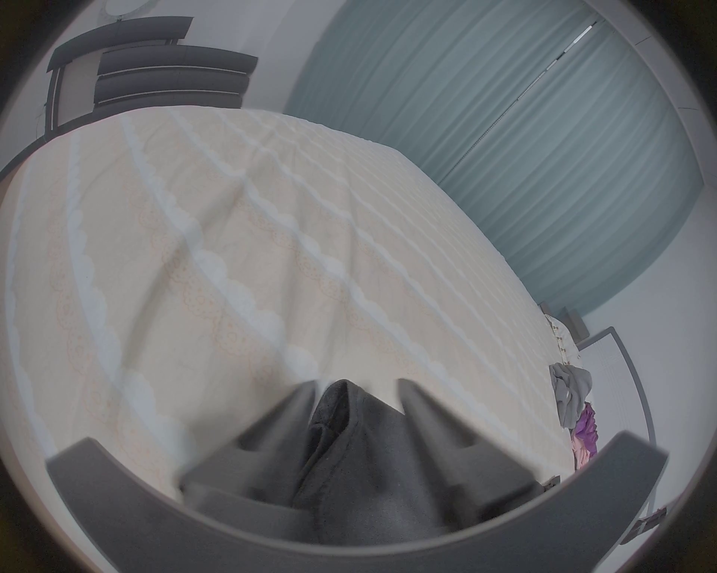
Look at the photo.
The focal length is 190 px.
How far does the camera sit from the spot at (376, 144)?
75.5 cm
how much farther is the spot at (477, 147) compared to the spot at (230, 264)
89.1 cm
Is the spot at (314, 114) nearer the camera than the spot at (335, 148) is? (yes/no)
No
